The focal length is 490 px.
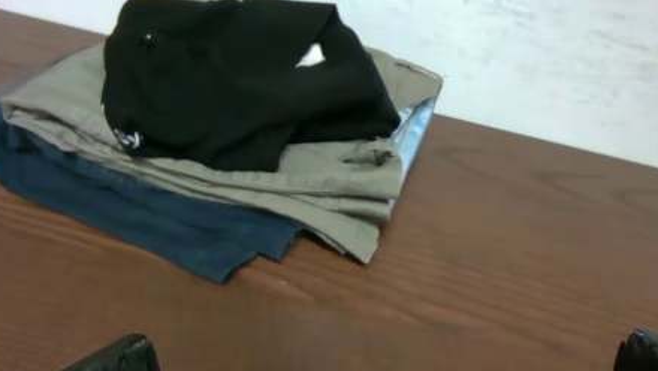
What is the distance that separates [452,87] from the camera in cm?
57.5

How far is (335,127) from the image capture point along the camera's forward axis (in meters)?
0.37

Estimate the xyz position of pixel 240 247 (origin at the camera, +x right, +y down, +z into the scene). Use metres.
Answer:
(-0.058, 0.041, 0.333)

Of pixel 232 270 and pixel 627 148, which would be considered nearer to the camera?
pixel 232 270

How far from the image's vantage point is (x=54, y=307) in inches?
11.44

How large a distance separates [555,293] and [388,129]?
184 mm

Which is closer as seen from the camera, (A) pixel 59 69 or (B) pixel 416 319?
(B) pixel 416 319

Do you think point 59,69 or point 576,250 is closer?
point 59,69

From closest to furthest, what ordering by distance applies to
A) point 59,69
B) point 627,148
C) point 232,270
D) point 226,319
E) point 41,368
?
point 41,368
point 226,319
point 232,270
point 59,69
point 627,148

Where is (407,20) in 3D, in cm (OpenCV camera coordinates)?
(9.0, -18.8, 54.6)

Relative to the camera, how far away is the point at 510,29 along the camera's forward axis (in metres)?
0.53

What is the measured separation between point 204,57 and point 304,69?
76mm

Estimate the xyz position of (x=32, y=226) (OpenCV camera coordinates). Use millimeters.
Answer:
(-192, 27, 341)

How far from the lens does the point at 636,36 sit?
1.647 ft

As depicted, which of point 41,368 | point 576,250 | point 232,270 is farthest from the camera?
point 576,250

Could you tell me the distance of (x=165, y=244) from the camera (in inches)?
13.16

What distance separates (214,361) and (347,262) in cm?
11.8

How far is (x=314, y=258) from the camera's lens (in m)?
0.35

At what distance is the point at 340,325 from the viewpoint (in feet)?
1.01

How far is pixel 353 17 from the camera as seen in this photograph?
1.826 feet

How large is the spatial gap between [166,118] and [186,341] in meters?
0.14

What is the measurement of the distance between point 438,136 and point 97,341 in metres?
0.39

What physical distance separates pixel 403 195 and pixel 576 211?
0.18 meters
